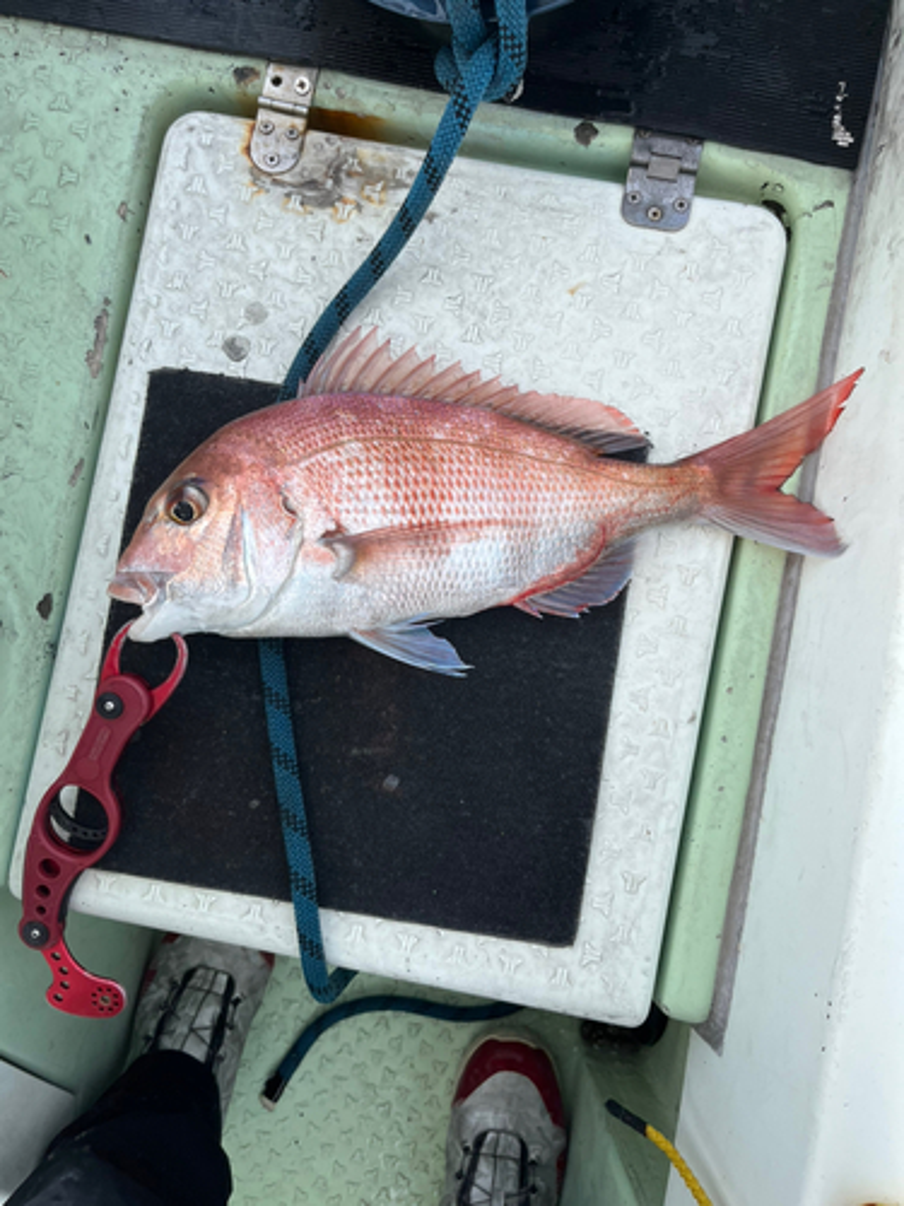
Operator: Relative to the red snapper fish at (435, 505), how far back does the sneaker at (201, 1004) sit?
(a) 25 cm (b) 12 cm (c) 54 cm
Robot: (a)
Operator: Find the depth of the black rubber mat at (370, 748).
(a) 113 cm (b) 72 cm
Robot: (b)
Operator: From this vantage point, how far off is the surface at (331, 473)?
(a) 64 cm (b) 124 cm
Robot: (a)
